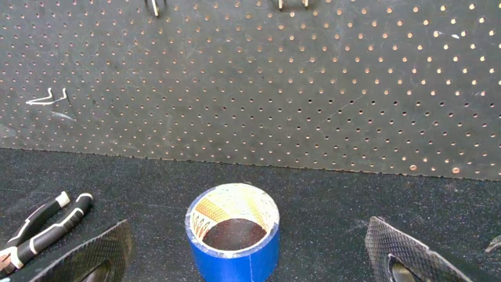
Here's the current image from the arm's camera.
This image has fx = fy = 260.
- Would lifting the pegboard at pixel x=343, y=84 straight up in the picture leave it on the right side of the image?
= yes
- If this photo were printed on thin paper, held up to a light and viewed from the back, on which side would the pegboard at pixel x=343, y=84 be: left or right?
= left
